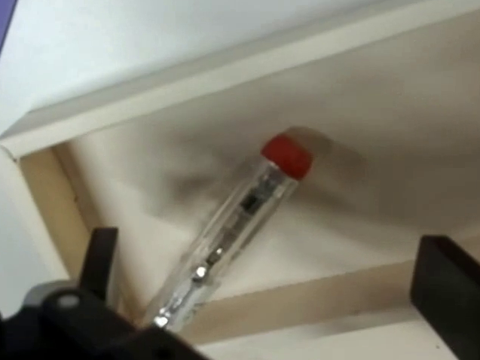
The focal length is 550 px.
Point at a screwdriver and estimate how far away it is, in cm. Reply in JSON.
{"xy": [226, 239], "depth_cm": 17.3}
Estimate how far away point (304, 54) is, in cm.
14.4
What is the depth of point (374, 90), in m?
0.162
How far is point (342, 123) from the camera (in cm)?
16.8
